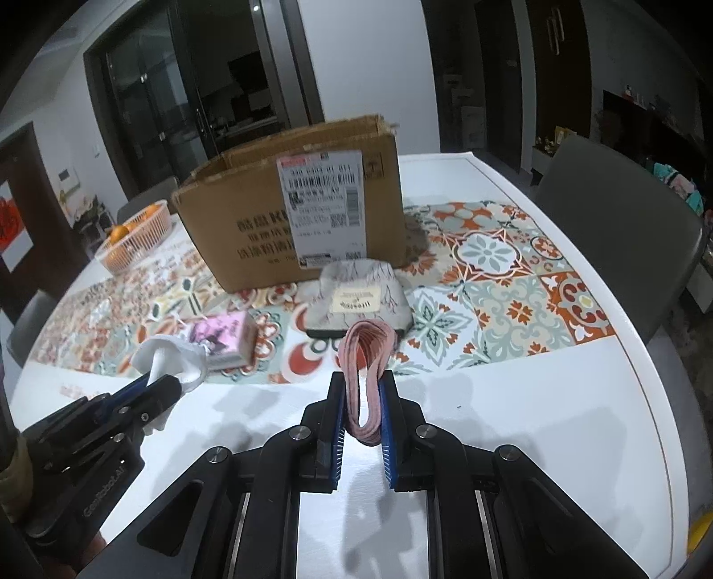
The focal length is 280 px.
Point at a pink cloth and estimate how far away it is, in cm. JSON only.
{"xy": [374, 336], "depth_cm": 13.5}
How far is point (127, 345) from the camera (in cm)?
29.8
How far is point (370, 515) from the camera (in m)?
0.142
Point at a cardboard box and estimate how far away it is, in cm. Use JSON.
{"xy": [239, 222], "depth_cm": 24.9}
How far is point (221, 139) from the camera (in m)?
2.746
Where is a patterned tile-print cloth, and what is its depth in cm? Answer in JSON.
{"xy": [491, 290], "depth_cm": 25.9}
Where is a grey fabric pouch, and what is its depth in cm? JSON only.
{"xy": [357, 290], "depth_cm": 26.3}
